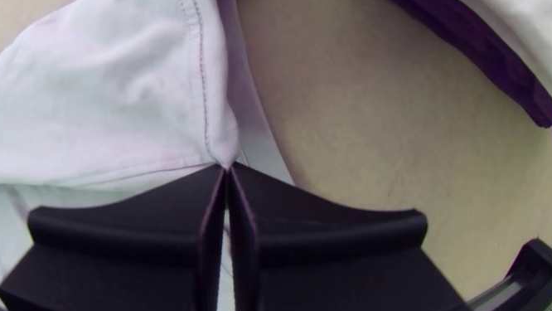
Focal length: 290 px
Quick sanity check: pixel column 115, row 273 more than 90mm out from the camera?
No
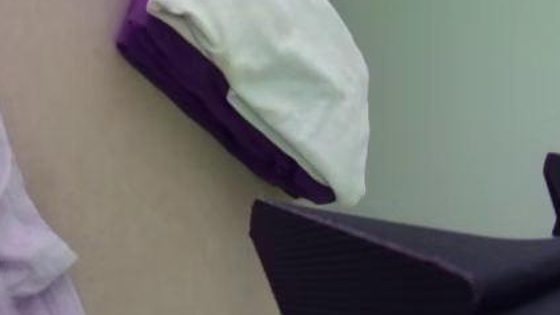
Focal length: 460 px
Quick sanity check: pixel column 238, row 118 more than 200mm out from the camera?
Yes
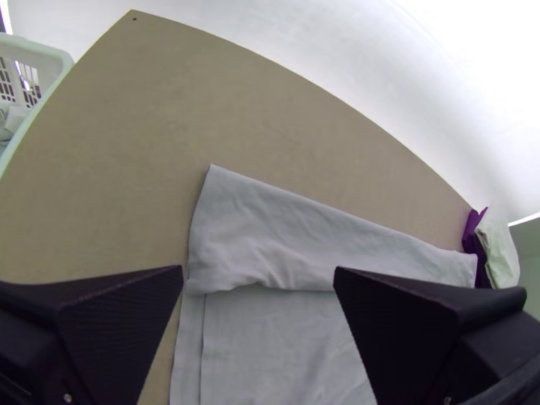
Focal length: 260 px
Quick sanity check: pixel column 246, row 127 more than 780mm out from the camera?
No
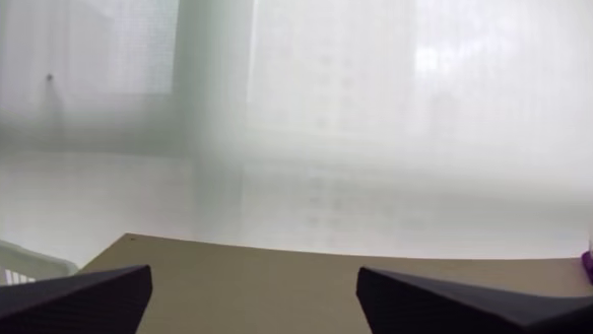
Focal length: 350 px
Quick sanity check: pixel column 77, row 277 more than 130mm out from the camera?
No
